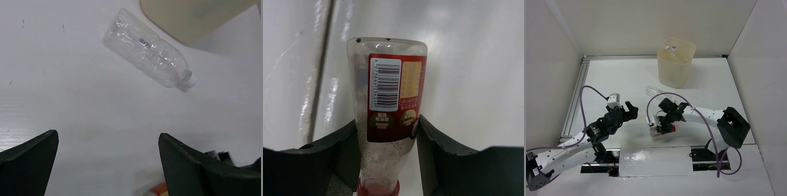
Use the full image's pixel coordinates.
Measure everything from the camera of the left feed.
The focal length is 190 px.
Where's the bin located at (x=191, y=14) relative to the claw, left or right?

From the hand's current position, the bin located at (x=191, y=14) is to the right.

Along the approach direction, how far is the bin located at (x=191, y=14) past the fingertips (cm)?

In the pointing direction, the distance still to close between the jaws and the bin located at (x=191, y=14) is 31.6 cm.

